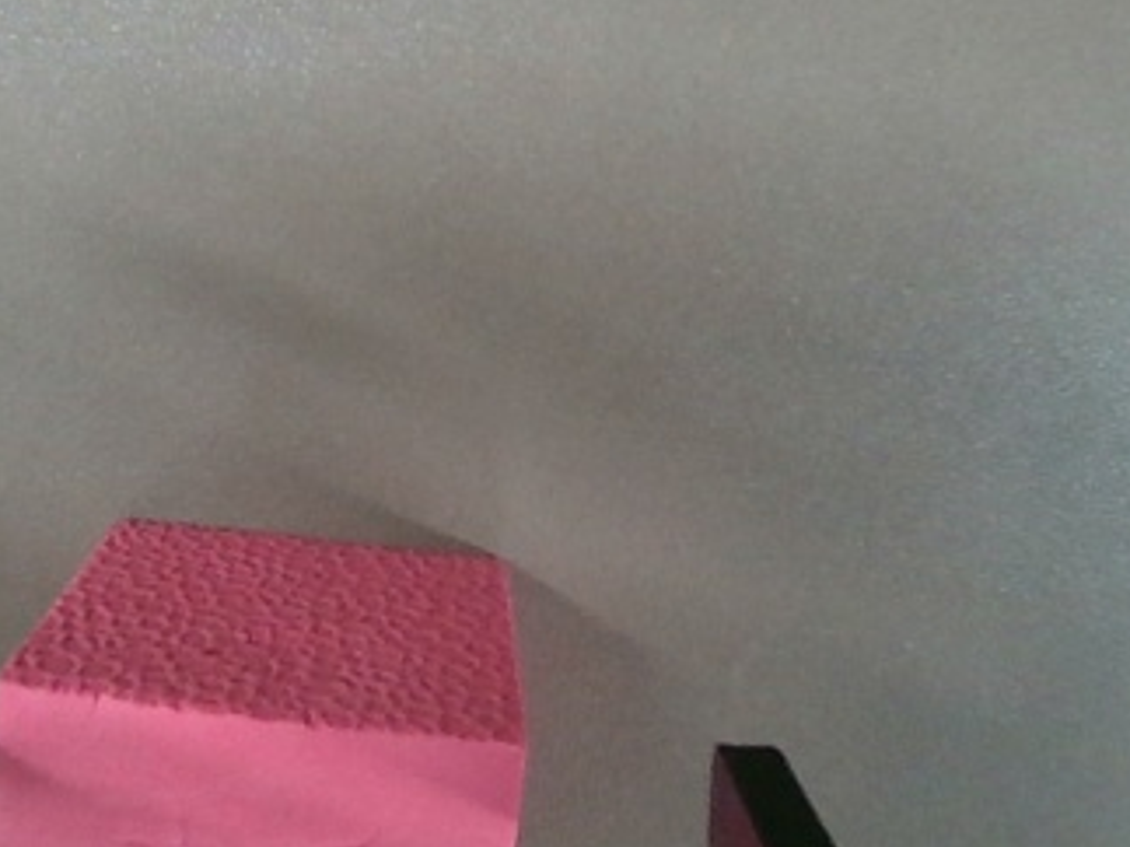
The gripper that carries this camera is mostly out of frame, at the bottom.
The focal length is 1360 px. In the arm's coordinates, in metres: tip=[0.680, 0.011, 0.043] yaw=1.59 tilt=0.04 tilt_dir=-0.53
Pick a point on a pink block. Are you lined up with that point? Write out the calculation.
Pink block: pixel (257, 733)
Where the gripper would land: (310, 821)
Error right in the picture ≈ -0.005 m
Error up in the picture ≈ 0.017 m
Picture right, in the arm's axes = (cos(yaw), sin(yaw)) = (cos(1.59), sin(1.59)) = (-0.019, 1.000)
Picture up, in the arm's axes = (-sin(yaw), cos(yaw)) = (-1.000, -0.019)
Move = error right × picture right + error up × picture up = -0.005 × (-0.019, 1.000) + 0.017 × (-1.000, -0.019) = (-0.017, -0.005) m
Goal = tip + move = (0.680, 0.011) + (-0.017, -0.005) = (0.663, 0.006) m
Length of the move = √((-0.017)² + (-0.005)²) = 0.018 m
Lined up (within 0.02 m)? 0.018 < 0.02, so yes
